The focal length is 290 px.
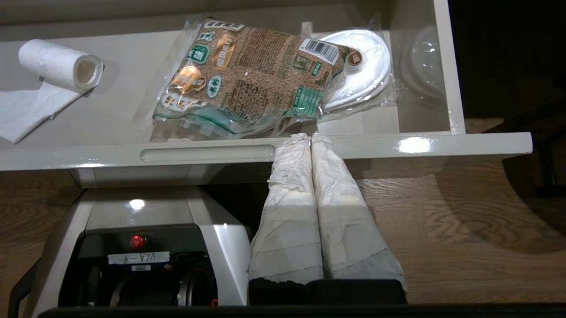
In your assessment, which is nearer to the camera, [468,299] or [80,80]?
[80,80]

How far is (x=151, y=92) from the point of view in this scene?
1.598 ft

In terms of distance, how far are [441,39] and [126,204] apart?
2.071 feet

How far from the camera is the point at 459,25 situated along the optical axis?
0.887 meters

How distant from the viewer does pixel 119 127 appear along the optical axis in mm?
483

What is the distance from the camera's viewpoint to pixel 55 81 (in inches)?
18.73

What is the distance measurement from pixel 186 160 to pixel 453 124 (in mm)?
280

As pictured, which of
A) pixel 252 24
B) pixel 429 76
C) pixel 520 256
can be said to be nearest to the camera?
pixel 429 76

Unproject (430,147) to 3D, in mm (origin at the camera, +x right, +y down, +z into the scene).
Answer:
(126, -15, 249)

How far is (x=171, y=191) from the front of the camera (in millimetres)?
622

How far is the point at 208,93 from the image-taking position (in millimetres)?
423

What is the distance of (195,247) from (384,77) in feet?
1.575

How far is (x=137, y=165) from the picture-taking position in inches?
10.07

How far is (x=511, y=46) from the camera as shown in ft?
2.828

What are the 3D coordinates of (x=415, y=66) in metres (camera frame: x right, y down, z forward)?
(0.183, -0.137, 0.398)

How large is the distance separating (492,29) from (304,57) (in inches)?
32.52

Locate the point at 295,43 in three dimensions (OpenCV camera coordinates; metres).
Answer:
(0.017, -0.166, 0.393)

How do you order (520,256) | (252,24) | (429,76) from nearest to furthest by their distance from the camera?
(429,76)
(252,24)
(520,256)

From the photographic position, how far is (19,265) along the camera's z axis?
2.823 feet

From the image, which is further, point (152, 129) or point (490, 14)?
point (490, 14)

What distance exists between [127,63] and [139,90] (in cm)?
5.6

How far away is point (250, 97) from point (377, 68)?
0.198 m

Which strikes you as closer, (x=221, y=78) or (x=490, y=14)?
(x=221, y=78)
